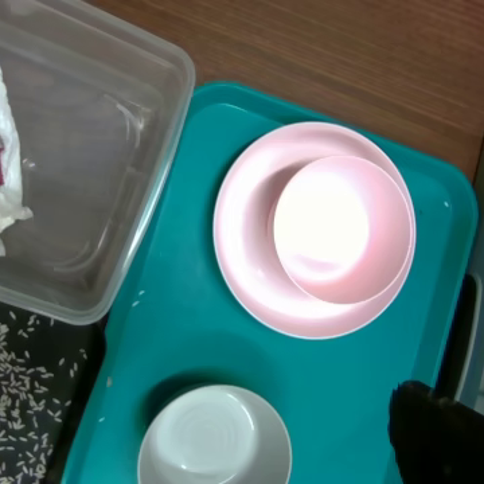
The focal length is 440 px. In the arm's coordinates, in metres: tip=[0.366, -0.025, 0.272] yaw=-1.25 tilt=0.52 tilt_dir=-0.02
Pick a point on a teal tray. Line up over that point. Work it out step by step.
Teal tray: pixel (187, 340)
Where the gripper would land: (121, 293)
Offset right in the picture ≈ 0.057 m
Offset up in the picture ≈ -0.041 m
Picture right, in the arm's axes = (cos(yaw), sin(yaw)) = (cos(-1.25), sin(-1.25)) = (0.315, -0.949)
Picture up, in the arm's axes = (-sin(yaw), cos(yaw)) = (0.949, 0.315)
Move = offset right × picture right + offset up × picture up = 0.057 × (0.315, -0.949) + (-0.041) × (0.949, 0.315) = (-0.021, -0.067) m
Goal = tip + move = (0.366, -0.025) + (-0.021, -0.067) = (0.345, -0.092) m
Length of the move = √((-0.021)² + (-0.067)²) = 0.070 m
Lined up already (within 0.02 m)? 0.070 ≥ 0.02, so no
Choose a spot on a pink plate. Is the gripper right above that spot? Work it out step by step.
Pink plate: pixel (295, 313)
Where the gripper would land: (121, 293)
Offset right in the picture ≈ 0.149 m
Offset up in the picture ≈ -0.018 m
Picture right, in the arm's axes = (cos(yaw), sin(yaw)) = (cos(-1.25), sin(-1.25)) = (0.315, -0.949)
Picture up, in the arm's axes = (-sin(yaw), cos(yaw)) = (0.949, 0.315)
Move = offset right × picture right + offset up × picture up = 0.149 × (0.315, -0.949) + (-0.018) × (0.949, 0.315) = (0.030, -0.147) m
Goal = tip + move = (0.366, -0.025) + (0.030, -0.147) = (0.396, -0.172) m
Length of the move = √(0.030² + (-0.147)²) = 0.150 m
Lined up (within 0.02 m)? 0.150 ≥ 0.02, so no
